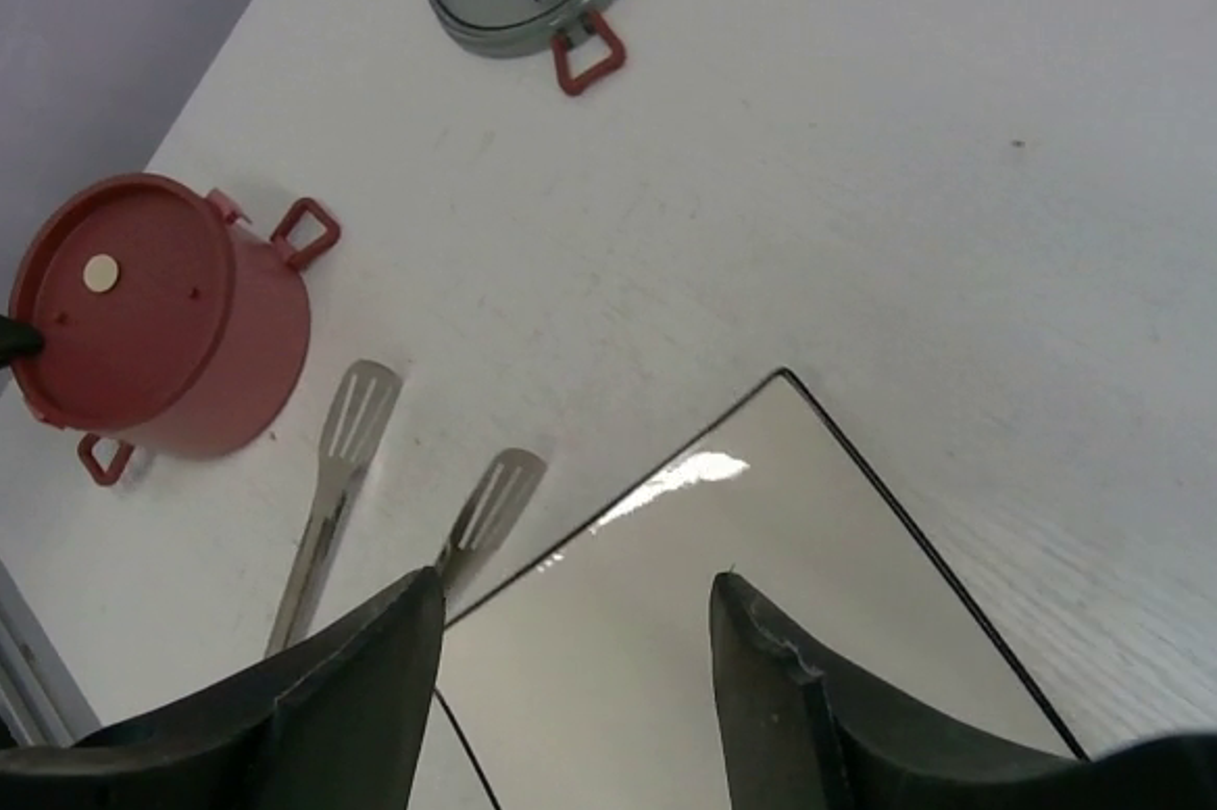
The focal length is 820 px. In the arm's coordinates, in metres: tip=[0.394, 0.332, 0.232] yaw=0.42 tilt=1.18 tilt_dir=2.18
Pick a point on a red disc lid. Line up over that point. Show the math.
Red disc lid: at (123, 282)
Going straight down, the gripper lands at: (800, 661)
Gap right in the image: about -0.346 m
Gap up in the image: about 0.207 m
Image right, in the arm's axes = (cos(yaw), sin(yaw)) = (cos(0.42), sin(0.42)) = (0.913, 0.408)
Image up, in the arm's axes = (-sin(yaw), cos(yaw)) = (-0.408, 0.913)
Move = gap right * image right + gap up * image up = -0.346 * (0.913, 0.408) + 0.207 * (-0.408, 0.913) = (-0.400, 0.048) m
Target = tip + move = (0.394, 0.332) + (-0.400, 0.048) = (-0.006, 0.380) m
Length of the move = sqrt((-0.400)^2 + 0.048^2) = 0.403 m
Already lined up (within 0.02 m)? 0.403 >= 0.02, so no
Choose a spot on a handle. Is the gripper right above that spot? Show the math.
Handle: at (597, 26)
Going straight down, the gripper lands at: (800, 661)
Gap right in the image: about -0.085 m
Gap up in the image: about 0.328 m
Image right, in the arm's axes = (cos(yaw), sin(yaw)) = (cos(0.42), sin(0.42)) = (0.913, 0.408)
Image up, in the arm's axes = (-sin(yaw), cos(yaw)) = (-0.408, 0.913)
Move = gap right * image right + gap up * image up = -0.085 * (0.913, 0.408) + 0.328 * (-0.408, 0.913) = (-0.211, 0.265) m
Target = tip + move = (0.394, 0.332) + (-0.211, 0.265) = (0.183, 0.597) m
Length of the move = sqrt((-0.211)^2 + 0.265^2) = 0.339 m
Lined up (within 0.02 m)? 0.339 >= 0.02, so no
